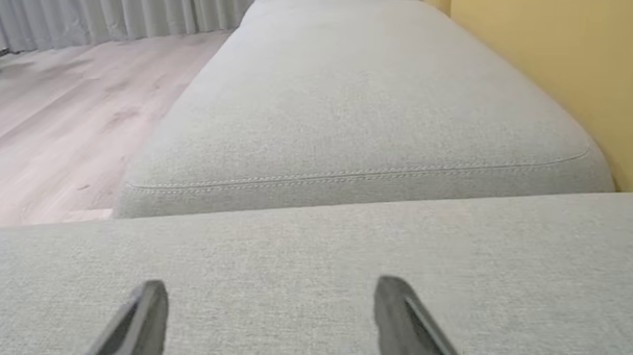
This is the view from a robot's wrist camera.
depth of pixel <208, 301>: 28 cm
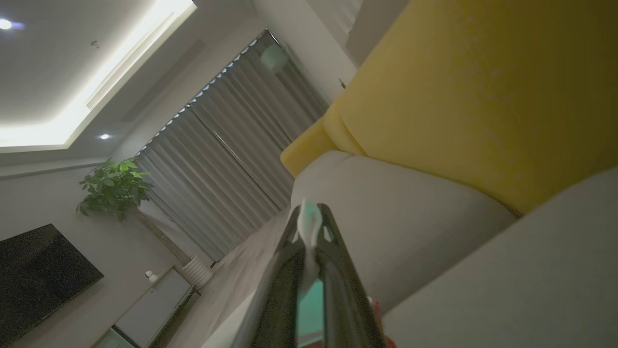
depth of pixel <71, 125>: 270 cm
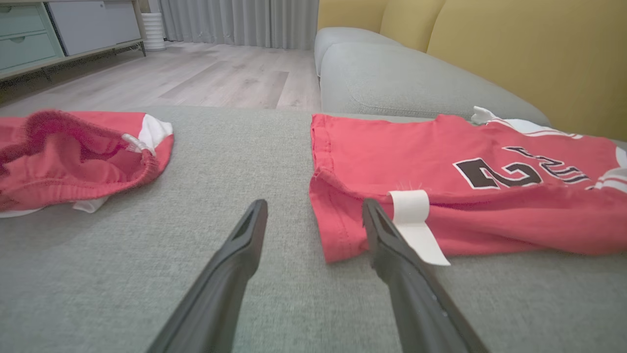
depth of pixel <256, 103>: 146 cm
